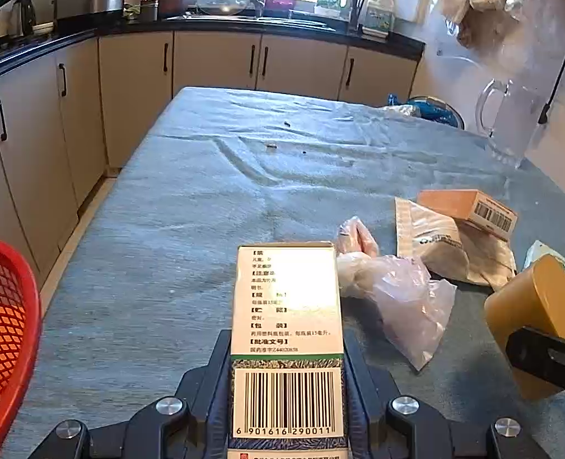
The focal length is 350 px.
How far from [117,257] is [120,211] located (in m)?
0.056

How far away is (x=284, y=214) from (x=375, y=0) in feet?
5.928

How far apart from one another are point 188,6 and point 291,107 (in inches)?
61.03

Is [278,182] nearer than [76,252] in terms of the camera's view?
No

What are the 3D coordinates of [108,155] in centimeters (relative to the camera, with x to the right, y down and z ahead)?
(-86.4, -37.9, 152.9)

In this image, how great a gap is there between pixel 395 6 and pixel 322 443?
1.983 meters

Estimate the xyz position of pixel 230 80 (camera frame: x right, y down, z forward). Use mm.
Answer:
(-221, -643, 1371)

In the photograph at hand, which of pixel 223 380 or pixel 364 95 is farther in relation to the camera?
pixel 364 95

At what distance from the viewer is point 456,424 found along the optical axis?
67 millimetres

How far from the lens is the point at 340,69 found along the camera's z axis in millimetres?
1368

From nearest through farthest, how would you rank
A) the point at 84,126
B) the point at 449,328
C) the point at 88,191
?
the point at 449,328
the point at 84,126
the point at 88,191

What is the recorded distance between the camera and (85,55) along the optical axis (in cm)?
110.4

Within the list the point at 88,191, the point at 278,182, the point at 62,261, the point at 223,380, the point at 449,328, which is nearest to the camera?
the point at 223,380

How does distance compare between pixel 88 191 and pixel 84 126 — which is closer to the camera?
pixel 84 126

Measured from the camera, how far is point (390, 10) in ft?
4.917

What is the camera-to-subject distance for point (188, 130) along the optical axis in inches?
15.62

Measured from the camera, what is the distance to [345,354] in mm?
101

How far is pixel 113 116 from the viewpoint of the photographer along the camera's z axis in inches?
55.74

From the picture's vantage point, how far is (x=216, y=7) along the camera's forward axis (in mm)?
1607

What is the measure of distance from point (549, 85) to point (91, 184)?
174.3 cm

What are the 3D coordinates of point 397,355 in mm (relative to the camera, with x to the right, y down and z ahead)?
(68, 74, 184)

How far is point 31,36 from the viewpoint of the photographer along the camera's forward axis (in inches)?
40.27

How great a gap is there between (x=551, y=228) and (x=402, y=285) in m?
0.346
